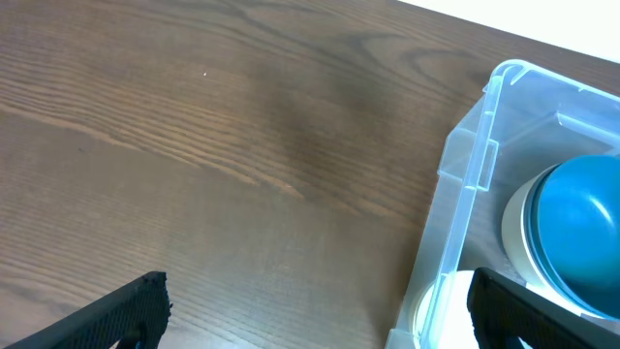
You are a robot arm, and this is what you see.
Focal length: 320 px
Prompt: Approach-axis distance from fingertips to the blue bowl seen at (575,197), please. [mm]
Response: Estimated 261 millimetres.

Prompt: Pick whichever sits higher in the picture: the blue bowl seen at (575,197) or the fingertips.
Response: The blue bowl seen at (575,197) is higher in the picture.

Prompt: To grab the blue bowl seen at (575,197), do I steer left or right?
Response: The answer is right.

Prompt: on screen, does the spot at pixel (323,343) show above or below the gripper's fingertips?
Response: The spot at pixel (323,343) appears below the gripper's fingertips in the photo.

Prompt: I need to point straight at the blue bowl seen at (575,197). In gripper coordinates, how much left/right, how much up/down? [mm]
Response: It's 324 millimetres right and 120 millimetres down in the gripper's frame.

